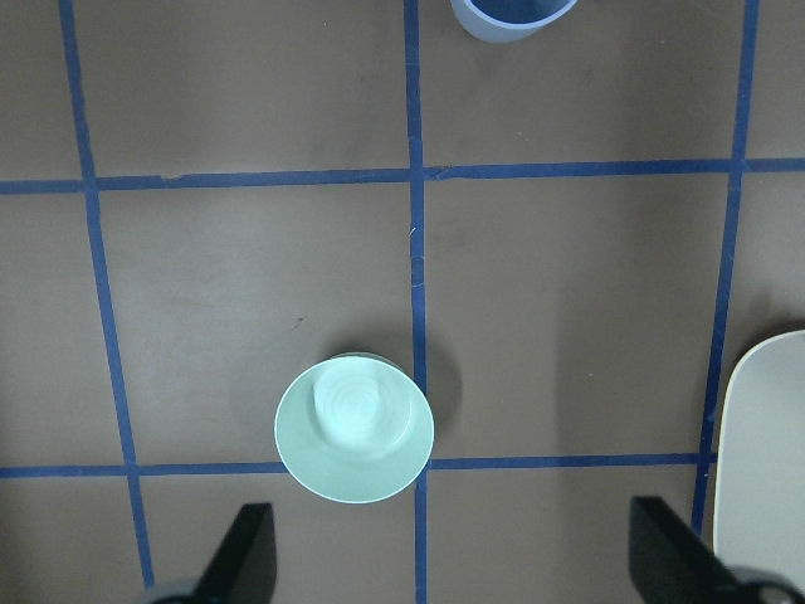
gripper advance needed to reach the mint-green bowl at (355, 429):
31.3 cm
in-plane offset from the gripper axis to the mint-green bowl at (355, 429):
left by 5.4 cm, then down by 8.2 cm
